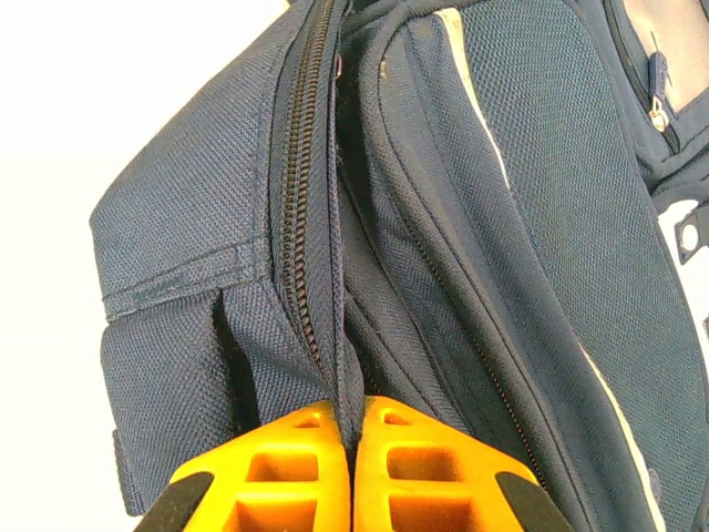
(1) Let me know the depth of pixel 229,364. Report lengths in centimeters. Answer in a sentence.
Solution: Looking through the camera, pixel 229,364 is about 9.3 centimeters away.
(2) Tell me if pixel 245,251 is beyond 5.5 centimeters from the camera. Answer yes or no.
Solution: yes
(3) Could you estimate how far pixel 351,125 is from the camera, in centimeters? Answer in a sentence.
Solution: The z-distance from the camera to pixel 351,125 is 11.5 centimeters.
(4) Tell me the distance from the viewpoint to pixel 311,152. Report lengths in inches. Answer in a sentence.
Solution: Pixel 311,152 appears at a camera distance of 3.3 inches.
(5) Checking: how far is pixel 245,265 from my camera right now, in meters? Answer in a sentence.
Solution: In camera coordinates, pixel 245,265 has a depth of 0.087 meters.
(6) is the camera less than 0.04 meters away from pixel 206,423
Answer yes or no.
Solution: no
